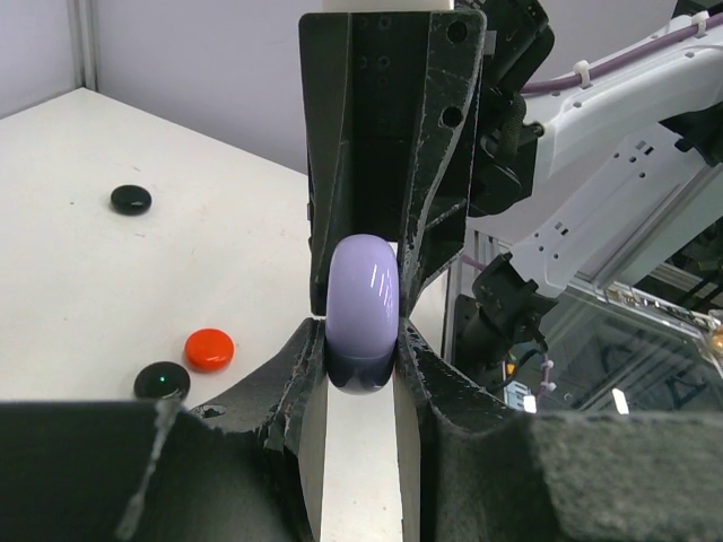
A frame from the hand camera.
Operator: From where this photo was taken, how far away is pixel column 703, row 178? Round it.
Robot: 27 inches
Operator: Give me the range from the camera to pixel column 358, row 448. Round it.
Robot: 17 inches
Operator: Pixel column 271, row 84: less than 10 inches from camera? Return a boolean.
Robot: false
